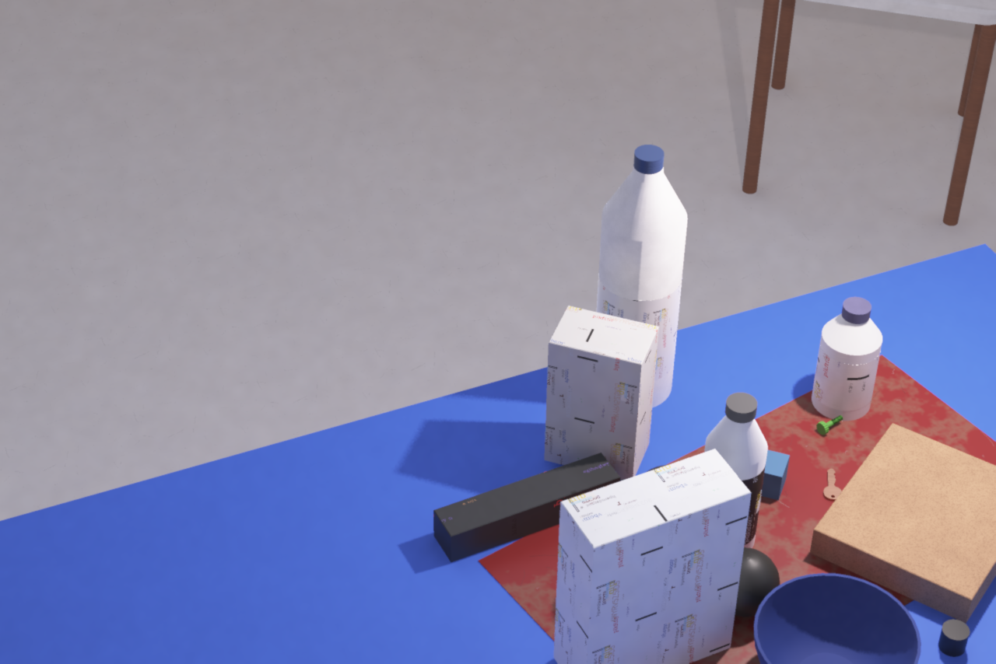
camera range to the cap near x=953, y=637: 1.79m
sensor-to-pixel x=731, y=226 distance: 3.53m
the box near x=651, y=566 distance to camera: 1.67m
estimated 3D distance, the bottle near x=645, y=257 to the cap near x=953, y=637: 0.48m
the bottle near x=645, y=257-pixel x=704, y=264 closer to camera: the bottle near x=645, y=257
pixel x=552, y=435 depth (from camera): 1.98m
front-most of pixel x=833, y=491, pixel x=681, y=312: pixel x=833, y=491
